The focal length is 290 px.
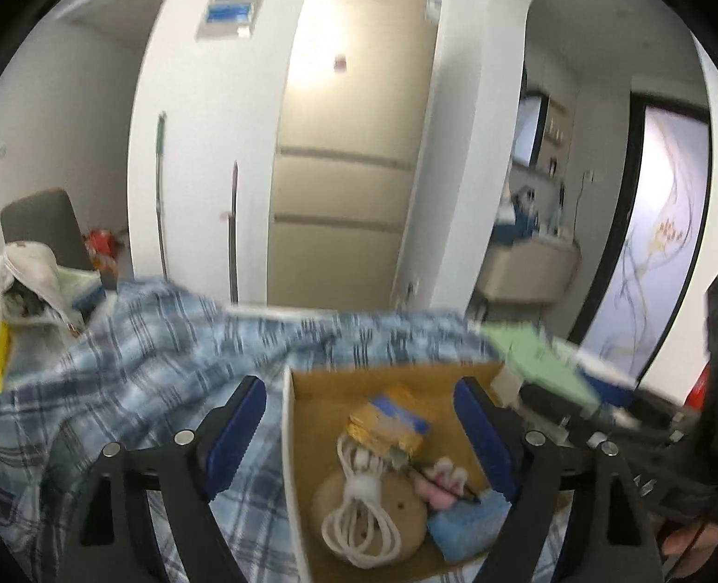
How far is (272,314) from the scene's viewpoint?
37.6 cm

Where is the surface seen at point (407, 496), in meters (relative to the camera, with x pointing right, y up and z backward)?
(0.034, -0.144, -0.161)

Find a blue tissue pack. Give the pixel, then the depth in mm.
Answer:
[471,527], 128 mm

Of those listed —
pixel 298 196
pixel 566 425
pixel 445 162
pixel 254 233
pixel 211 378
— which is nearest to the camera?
pixel 566 425

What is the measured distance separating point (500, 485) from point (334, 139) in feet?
3.368

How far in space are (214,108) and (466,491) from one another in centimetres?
166.1

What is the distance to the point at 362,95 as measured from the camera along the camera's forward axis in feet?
2.734

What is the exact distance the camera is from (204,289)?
5.051ft

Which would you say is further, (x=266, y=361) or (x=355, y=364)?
(x=355, y=364)

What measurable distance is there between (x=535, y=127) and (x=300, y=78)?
1657 mm

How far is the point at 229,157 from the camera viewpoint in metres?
1.250

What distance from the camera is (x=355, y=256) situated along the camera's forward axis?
43.65 inches

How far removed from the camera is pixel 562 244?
1.374m

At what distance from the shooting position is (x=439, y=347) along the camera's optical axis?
1.180 ft

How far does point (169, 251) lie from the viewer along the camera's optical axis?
1385mm

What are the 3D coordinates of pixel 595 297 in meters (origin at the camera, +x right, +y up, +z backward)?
(1.636, -0.024, -1.469)

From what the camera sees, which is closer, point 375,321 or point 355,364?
point 355,364

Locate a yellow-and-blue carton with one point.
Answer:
(388, 425)

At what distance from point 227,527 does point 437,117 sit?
66.85 inches

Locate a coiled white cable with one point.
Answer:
(360, 513)
